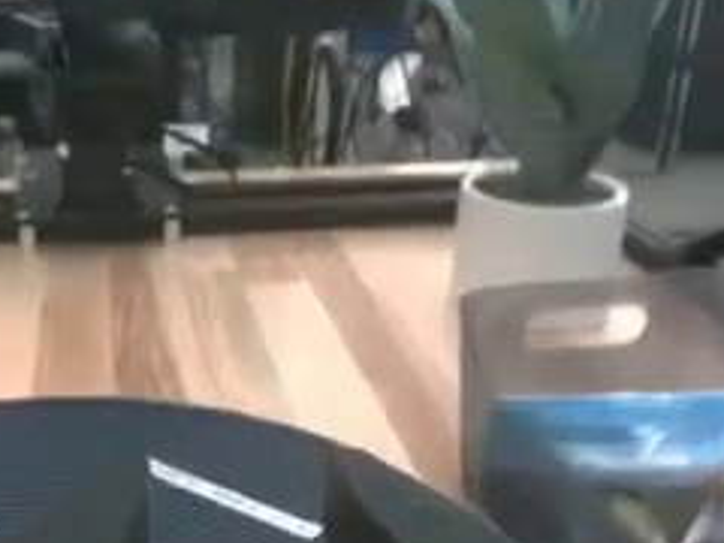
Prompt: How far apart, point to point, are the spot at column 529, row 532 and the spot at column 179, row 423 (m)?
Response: 0.169

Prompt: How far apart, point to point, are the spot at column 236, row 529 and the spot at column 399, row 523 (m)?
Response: 0.319

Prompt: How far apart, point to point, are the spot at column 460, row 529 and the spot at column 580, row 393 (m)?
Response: 0.351

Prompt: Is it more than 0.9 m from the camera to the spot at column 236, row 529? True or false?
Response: false

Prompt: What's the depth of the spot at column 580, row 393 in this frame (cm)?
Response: 42.7

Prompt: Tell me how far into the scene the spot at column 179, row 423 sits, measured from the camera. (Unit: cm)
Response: 46.4

